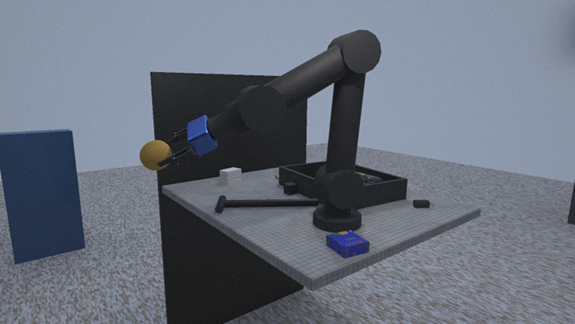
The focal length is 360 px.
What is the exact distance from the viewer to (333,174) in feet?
3.199

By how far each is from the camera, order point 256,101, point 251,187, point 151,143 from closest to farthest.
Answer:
point 256,101
point 151,143
point 251,187

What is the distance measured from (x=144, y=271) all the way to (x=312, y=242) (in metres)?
1.679

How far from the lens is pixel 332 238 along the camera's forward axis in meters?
0.883

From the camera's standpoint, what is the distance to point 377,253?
2.874 feet

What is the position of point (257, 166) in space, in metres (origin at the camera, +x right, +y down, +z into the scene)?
(-0.142, 0.020, 1.716)

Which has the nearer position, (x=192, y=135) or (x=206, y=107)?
(x=192, y=135)

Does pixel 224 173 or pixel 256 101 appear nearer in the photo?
pixel 256 101

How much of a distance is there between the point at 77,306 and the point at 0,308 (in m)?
0.382

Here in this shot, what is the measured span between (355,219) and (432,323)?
1116 mm

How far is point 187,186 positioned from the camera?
4.707ft

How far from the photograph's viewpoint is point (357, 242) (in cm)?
86.5

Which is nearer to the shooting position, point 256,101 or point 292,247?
point 256,101

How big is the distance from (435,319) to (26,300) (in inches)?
83.63

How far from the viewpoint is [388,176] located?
1.342 meters

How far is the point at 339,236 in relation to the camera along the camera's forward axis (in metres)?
0.898

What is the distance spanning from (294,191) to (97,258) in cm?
175.0

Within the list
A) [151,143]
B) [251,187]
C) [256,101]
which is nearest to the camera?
[256,101]

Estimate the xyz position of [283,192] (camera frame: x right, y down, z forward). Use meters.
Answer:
(-0.013, 0.115, 1.357)

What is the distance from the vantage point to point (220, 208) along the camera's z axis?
1131 mm

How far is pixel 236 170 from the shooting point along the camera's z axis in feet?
4.868

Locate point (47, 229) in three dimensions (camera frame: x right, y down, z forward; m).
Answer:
(-1.581, 0.447, 2.379)

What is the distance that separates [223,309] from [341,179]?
1.107 meters
